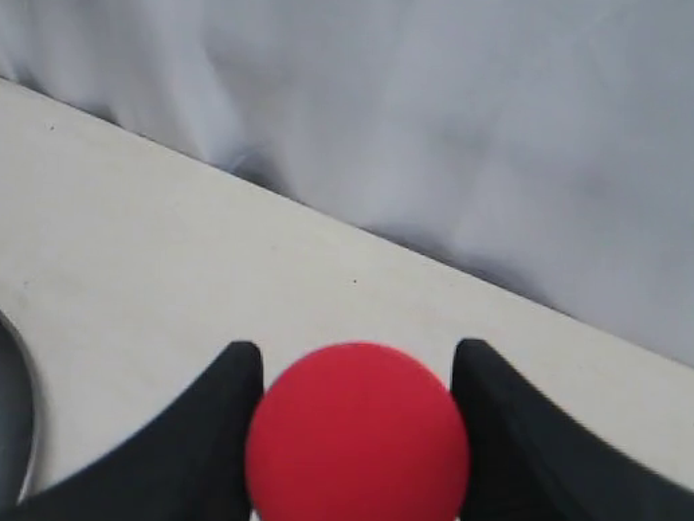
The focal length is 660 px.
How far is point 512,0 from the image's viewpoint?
31.7 cm

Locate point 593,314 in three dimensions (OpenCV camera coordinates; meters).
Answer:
(0.169, 0.037, 0.460)

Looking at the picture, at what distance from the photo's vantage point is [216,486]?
84mm

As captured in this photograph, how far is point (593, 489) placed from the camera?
71 mm

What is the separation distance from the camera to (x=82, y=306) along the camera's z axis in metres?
0.43

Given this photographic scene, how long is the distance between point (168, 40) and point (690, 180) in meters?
0.33

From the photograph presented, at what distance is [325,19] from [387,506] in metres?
0.32

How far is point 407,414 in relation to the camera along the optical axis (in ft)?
0.33

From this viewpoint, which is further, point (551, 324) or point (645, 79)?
point (551, 324)

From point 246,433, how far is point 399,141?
0.34 meters

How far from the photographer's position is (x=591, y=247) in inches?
16.43

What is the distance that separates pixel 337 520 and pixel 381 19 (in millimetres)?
308

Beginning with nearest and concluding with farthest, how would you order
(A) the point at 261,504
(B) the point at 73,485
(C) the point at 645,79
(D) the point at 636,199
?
(B) the point at 73,485 → (A) the point at 261,504 → (C) the point at 645,79 → (D) the point at 636,199

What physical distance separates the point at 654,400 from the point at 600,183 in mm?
153

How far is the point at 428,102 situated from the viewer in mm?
385

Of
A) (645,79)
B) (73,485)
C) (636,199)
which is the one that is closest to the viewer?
(73,485)

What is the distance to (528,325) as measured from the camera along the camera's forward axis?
0.46 metres

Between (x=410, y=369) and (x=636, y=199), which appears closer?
(x=410, y=369)

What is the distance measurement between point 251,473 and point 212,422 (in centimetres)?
1.6

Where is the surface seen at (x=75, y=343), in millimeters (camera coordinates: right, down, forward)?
(-168, 51, 413)

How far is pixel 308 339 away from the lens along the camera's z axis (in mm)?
431

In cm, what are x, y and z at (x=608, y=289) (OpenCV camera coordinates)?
(17.0, 1.9, 43.7)

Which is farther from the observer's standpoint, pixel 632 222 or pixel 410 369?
pixel 632 222
